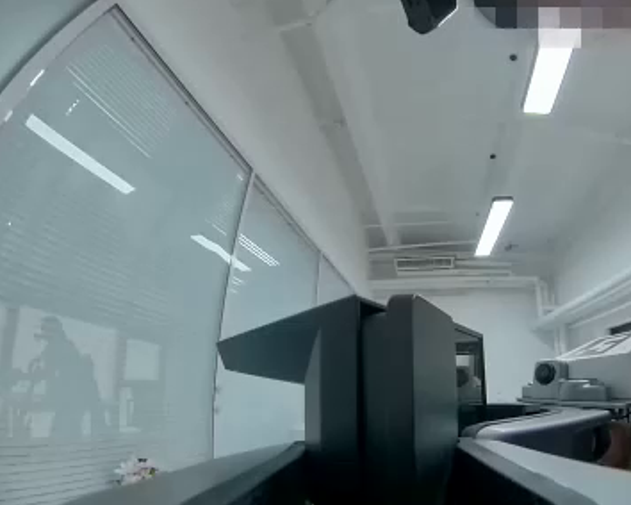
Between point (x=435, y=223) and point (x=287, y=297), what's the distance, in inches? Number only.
93.9
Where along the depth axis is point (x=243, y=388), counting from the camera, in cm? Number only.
126.3
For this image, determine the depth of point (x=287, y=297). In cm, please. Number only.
180.6
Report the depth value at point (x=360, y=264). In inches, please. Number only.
133.8
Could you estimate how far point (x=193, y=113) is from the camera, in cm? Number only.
123.0
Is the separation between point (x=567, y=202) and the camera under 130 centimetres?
Nope
